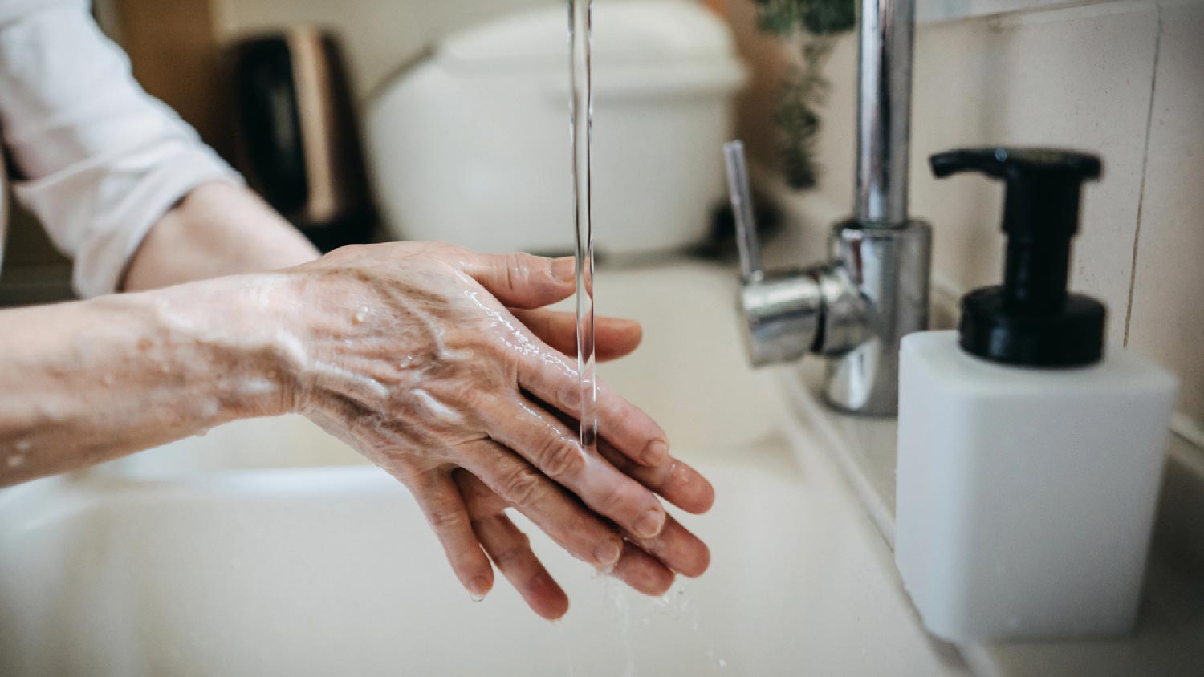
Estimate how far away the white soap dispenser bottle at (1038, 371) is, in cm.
23.4
